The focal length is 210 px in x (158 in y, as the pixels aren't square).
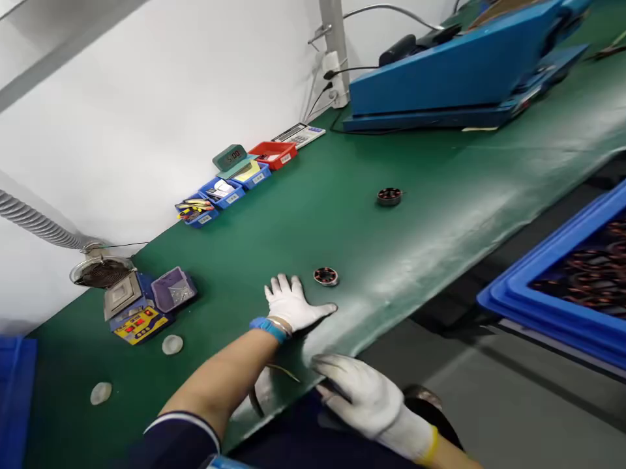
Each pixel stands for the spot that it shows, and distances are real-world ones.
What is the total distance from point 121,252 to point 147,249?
14.7 centimetres

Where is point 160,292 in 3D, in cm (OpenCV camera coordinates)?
(-44.2, 23.8, 50.8)

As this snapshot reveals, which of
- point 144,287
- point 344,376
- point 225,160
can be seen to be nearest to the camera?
point 344,376

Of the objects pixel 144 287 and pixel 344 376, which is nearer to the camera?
pixel 344 376

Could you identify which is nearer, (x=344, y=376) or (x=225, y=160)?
(x=344, y=376)

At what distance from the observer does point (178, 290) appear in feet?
1.796

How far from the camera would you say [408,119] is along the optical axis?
2.417 ft

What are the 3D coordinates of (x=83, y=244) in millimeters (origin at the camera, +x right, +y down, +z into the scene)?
(-797, 46, 497)

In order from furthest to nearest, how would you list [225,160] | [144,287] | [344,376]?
[225,160], [144,287], [344,376]

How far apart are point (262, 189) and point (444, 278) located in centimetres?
59.3

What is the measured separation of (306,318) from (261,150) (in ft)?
2.846

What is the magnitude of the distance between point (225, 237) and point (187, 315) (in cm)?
35.1

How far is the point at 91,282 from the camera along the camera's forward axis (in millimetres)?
427

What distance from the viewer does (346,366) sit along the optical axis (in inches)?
14.10

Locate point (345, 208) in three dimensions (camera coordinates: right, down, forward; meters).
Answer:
(0.090, -0.112, 0.756)

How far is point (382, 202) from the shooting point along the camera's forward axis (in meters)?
0.607

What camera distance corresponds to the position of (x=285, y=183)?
80.1cm

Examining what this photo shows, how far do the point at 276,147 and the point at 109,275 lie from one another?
0.926m

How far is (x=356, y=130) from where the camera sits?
0.816m

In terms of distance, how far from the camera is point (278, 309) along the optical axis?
44.3 cm

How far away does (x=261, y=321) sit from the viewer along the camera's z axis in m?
0.374

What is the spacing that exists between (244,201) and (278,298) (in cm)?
48.3
